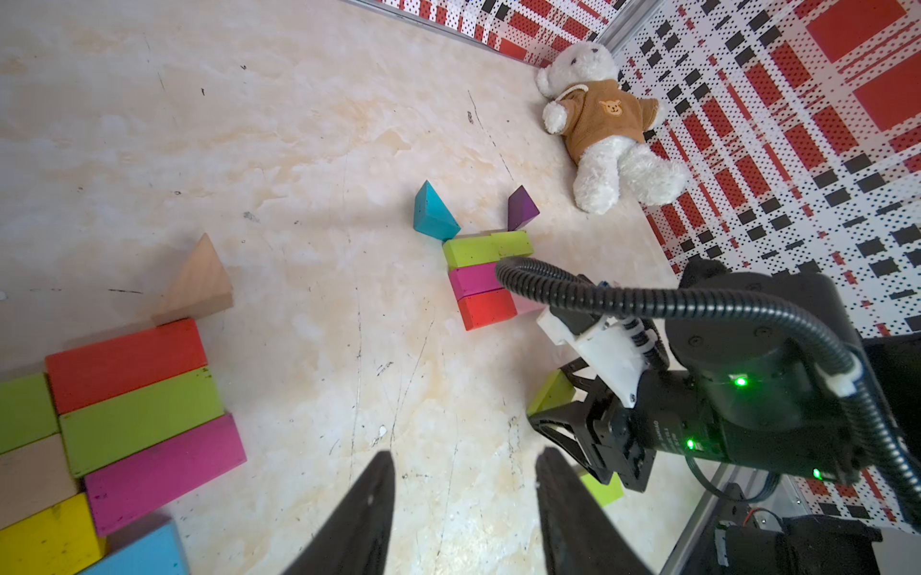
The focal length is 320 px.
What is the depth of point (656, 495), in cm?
37.9
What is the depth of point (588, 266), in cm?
47.6
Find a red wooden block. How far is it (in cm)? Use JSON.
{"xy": [94, 372], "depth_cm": 16.8}
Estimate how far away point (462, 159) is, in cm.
41.1
